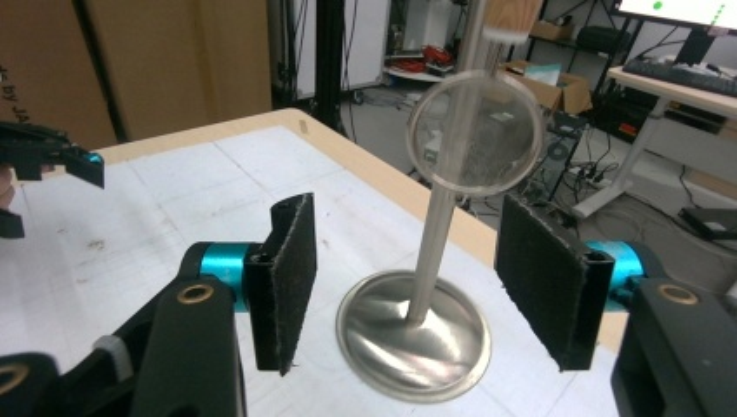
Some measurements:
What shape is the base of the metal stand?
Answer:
The base of the stand is round, like a shallow dome.
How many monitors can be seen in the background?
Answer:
One
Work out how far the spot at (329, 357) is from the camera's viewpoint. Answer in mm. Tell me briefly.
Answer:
Maybe 329 millimetres.
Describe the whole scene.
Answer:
A shiny metal stand with a clear ring-like disc near its upper part stands on a white-topped table, between two black gripper fingers. Behind it is a cluttered room with cardboard, cables, shelves and a desk with a monitor. Part of another black gripper shows at the left edge.
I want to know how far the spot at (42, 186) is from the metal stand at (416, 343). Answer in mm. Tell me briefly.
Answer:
~521 millimetres
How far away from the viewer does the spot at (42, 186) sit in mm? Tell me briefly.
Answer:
The depth is 495 millimetres.
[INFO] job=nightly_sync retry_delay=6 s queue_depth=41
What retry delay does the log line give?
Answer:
6 s
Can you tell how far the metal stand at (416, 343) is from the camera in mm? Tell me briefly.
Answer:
That's 336 millimetres.
